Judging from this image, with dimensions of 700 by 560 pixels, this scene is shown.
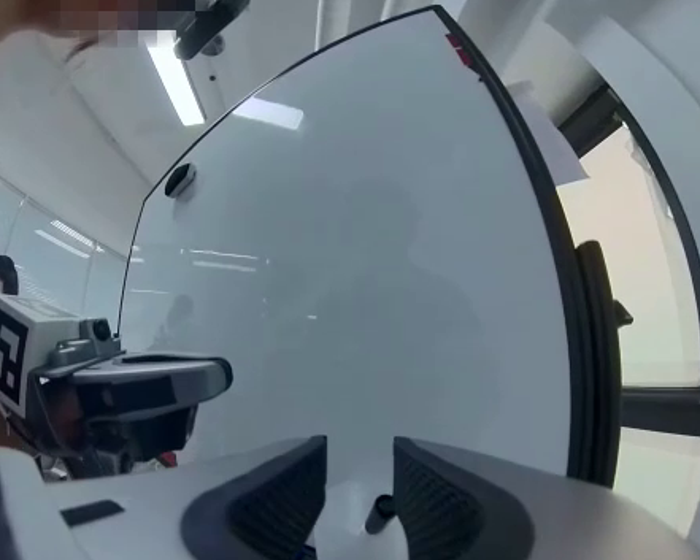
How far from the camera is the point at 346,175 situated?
0.30 metres

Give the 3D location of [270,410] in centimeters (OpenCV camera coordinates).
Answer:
(-10.0, 15.9, 25.9)

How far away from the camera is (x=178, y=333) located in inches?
16.55

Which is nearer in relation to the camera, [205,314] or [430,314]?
[430,314]

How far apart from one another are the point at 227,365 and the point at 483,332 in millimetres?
202

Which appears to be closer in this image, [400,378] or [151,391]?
[151,391]

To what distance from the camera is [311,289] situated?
0.27 m

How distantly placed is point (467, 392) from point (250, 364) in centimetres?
26.6

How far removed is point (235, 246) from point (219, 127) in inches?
18.98

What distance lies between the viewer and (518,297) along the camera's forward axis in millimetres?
172

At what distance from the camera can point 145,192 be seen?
9.135ft

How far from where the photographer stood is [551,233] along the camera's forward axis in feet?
0.56

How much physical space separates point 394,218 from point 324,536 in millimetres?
373

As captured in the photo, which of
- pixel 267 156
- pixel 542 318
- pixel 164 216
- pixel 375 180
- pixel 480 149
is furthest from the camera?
pixel 164 216

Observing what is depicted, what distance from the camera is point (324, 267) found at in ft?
0.90

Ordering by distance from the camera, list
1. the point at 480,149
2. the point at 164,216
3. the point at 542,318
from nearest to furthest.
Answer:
the point at 542,318 → the point at 480,149 → the point at 164,216

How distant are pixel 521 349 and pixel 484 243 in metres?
0.10

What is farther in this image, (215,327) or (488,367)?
(215,327)

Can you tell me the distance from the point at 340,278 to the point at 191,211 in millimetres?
486

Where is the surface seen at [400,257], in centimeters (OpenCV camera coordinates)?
(4.9, -2.2, 23.2)

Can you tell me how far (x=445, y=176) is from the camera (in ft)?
0.76

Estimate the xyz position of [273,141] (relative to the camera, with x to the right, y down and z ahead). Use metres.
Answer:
(-0.138, -0.257, 0.410)

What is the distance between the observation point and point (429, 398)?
18.2 cm
